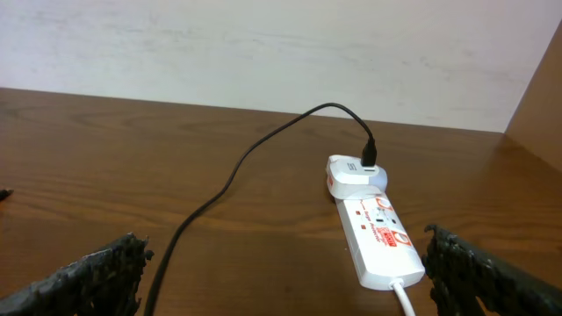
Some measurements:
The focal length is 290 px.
- In this image, which is closer: the socket at (378, 237) or the spot at (59, 61)?
- The socket at (378, 237)
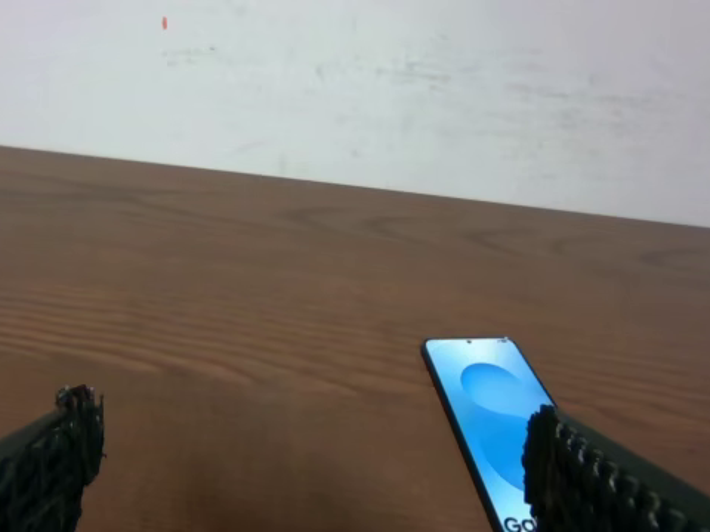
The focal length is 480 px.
- In this image, which is closer: the spot at (175, 251) or the spot at (638, 114)?
- The spot at (175, 251)
